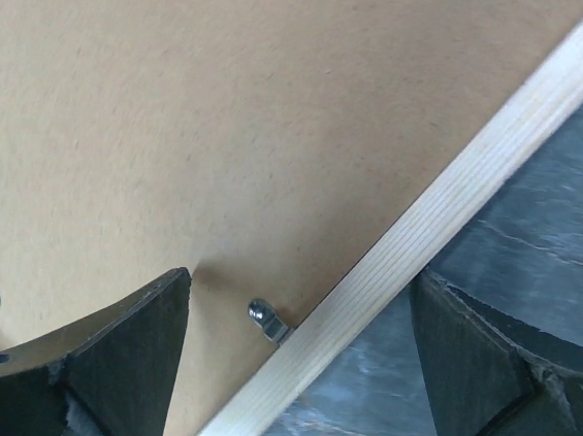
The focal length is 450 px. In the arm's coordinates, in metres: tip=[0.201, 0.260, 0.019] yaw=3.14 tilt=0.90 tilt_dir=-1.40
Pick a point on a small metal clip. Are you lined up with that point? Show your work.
Small metal clip: at (263, 313)
Spot straight below the gripper: (302, 274)
Offset right in the image ≈ -0.013 m
Offset up in the image ≈ -0.014 m
Image right, in the arm's axes = (cos(yaw), sin(yaw)) = (cos(3.14), sin(3.14)) = (-1.000, 0.002)
Image up, in the arm's axes = (-sin(yaw), cos(yaw)) = (-0.002, -1.000)
Move = offset right × image right + offset up × image up = -0.013 × (-1.000, 0.002) + (-0.014) × (-0.002, -1.000) = (0.013, 0.014) m
Target = tip + move = (0.201, 0.260) + (0.013, 0.014) = (0.214, 0.274) m
Length of the move = √(0.013² + 0.014²) = 0.019 m
Lined up (within 0.02 m)? 0.019 < 0.02, so yes
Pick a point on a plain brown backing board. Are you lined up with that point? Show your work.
Plain brown backing board: at (129, 128)
Spot straight below the gripper: (302, 274)
Offset right in the image ≈ -0.065 m
Offset up in the image ≈ 0.054 m
Image right, in the arm's axes = (cos(yaw), sin(yaw)) = (cos(3.14), sin(3.14)) = (-1.000, 0.002)
Image up, in the arm's axes = (-sin(yaw), cos(yaw)) = (-0.002, -1.000)
Move = offset right × image right + offset up × image up = -0.065 × (-1.000, 0.002) + 0.054 × (-0.002, -1.000) = (0.065, -0.054) m
Target = tip + move = (0.201, 0.260) + (0.065, -0.054) = (0.266, 0.206) m
Length of the move = √(0.065² + (-0.054)²) = 0.085 m
Lined up (within 0.02 m)? 0.085 ≥ 0.02, so no
